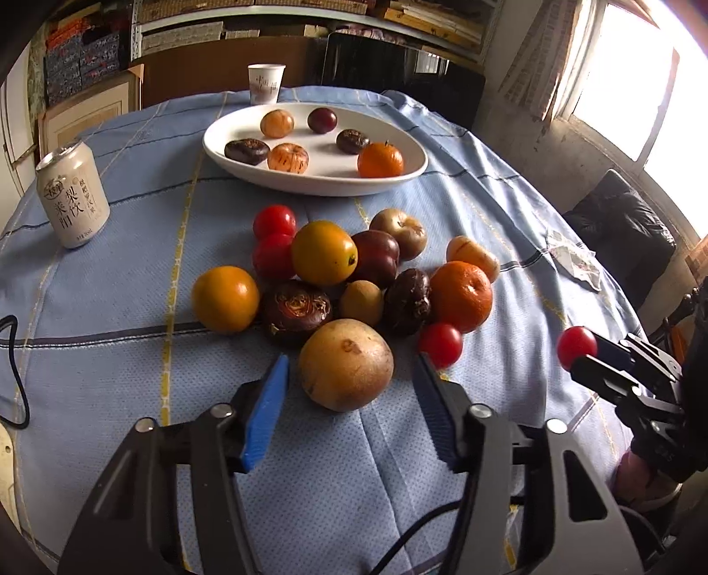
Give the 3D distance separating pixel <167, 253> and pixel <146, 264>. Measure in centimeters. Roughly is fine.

2 centimeters

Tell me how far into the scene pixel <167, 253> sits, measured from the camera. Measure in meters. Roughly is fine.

0.17 meters

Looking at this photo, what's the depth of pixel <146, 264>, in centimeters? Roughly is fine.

16 centimeters

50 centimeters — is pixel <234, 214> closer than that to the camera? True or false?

True

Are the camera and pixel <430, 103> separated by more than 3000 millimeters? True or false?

False

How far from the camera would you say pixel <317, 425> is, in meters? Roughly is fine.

0.12 meters

